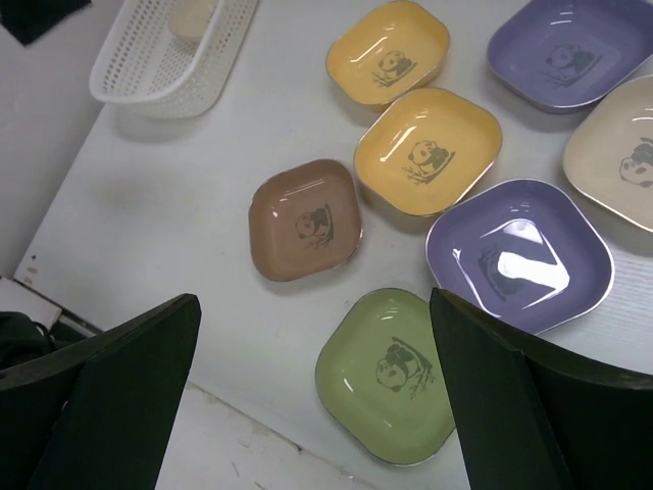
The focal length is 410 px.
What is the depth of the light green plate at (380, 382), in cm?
37.6
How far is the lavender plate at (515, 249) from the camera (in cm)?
38.3
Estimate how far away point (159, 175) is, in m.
0.646
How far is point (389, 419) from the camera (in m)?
0.391
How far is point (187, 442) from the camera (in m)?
0.473
